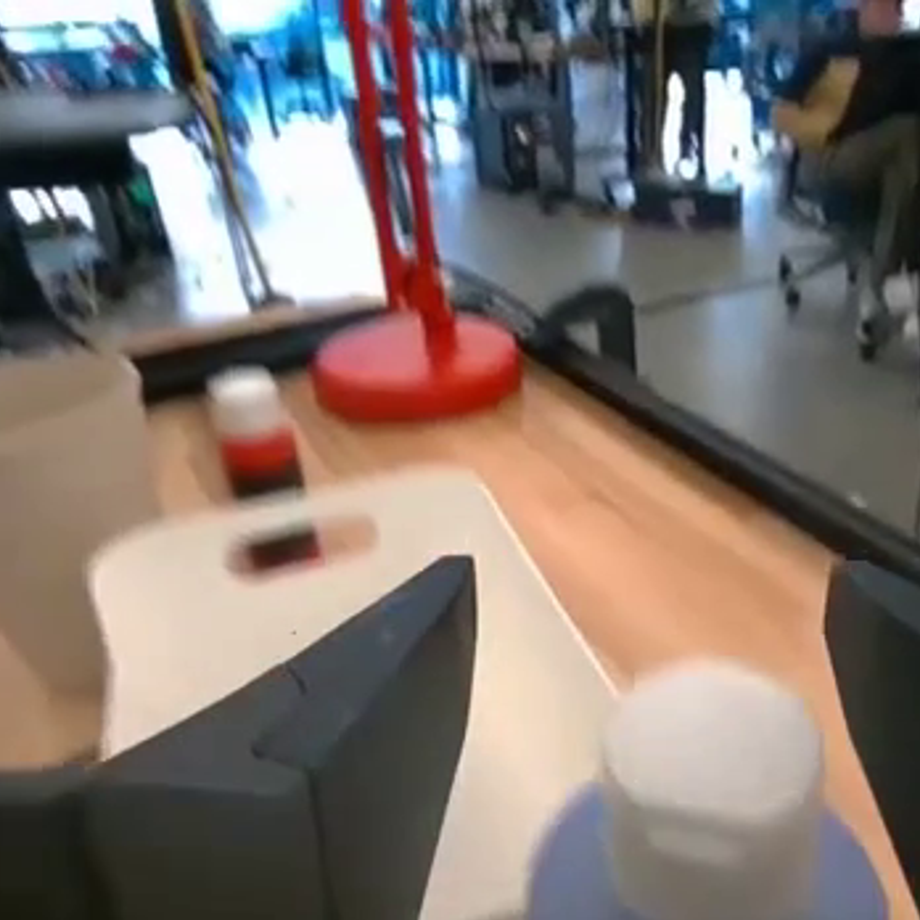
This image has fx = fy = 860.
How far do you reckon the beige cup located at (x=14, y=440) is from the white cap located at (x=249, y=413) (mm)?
about 91 mm

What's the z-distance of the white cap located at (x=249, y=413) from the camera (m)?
about 0.373 m

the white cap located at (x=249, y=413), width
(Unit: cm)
about 2.8 cm

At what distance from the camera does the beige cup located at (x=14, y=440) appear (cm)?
about 30.5 cm

